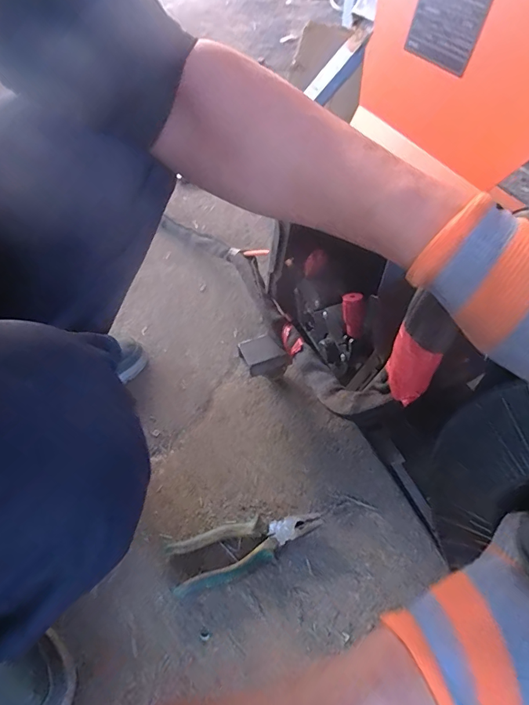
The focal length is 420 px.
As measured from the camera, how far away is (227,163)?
298mm

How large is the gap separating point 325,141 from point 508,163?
0.180 metres

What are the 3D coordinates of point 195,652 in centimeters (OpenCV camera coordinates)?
(-7.8, 33.5, 46.7)

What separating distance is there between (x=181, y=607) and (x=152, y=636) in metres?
0.042

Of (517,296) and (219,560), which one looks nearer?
(517,296)

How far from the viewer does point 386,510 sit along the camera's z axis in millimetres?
572

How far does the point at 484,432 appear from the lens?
30.5 centimetres

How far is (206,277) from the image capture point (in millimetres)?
904

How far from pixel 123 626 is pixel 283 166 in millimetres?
520

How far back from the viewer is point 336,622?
19.25 inches

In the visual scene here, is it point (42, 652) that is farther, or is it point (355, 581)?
point (355, 581)

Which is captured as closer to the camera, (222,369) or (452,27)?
(452,27)

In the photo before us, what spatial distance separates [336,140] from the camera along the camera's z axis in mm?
256

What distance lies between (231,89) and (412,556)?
54.3 centimetres

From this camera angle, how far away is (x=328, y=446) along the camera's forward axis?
2.087 ft

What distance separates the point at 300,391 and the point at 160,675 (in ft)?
1.355

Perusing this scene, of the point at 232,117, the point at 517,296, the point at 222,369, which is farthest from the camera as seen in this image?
the point at 222,369

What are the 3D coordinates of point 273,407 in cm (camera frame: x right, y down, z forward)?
(1.4, 8.9, 67.7)

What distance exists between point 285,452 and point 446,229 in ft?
1.530

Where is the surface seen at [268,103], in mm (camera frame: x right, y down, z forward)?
(2, -161, 273)

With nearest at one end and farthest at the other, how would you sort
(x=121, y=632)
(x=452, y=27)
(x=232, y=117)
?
(x=232, y=117)
(x=452, y=27)
(x=121, y=632)

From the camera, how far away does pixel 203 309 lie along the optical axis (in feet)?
2.787

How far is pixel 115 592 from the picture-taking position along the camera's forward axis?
1.657 ft
